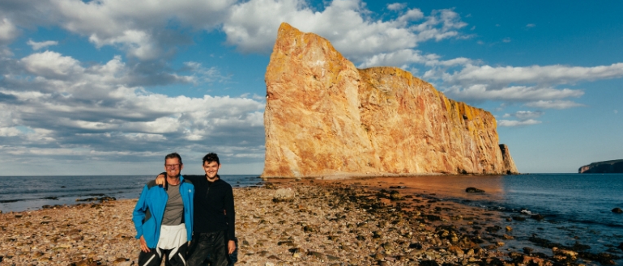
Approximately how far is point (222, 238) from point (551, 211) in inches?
872

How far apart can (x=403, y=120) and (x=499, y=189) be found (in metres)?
34.4

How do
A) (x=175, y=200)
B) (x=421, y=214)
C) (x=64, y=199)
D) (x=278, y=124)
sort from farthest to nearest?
(x=278, y=124) > (x=64, y=199) > (x=421, y=214) > (x=175, y=200)

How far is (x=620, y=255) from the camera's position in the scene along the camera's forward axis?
8.96 metres

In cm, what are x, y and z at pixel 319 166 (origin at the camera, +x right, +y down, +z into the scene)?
(166, 617, 5752)

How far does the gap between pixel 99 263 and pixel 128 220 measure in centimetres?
752

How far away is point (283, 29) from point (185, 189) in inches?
2284

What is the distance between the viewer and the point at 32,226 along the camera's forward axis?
13.6m

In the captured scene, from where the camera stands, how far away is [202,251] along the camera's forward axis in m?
5.04

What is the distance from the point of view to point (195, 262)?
16.5 ft

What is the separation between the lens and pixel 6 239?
35.5 feet

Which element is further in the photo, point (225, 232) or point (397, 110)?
point (397, 110)

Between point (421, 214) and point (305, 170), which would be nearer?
point (421, 214)

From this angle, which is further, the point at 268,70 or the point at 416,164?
the point at 416,164

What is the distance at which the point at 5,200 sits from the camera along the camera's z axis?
1202 inches

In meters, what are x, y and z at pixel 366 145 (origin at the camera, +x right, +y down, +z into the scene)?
(11.40, 2.62, 63.73)

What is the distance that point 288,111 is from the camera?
56.5 metres

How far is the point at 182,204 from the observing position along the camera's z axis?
4.87 m

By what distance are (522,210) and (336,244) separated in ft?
50.2

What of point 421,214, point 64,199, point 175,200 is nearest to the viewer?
point 175,200

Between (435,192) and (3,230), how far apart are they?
2967cm

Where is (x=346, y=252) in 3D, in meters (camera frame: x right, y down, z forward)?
(0.99, 3.33, 8.74)

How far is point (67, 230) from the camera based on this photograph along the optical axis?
12495 millimetres
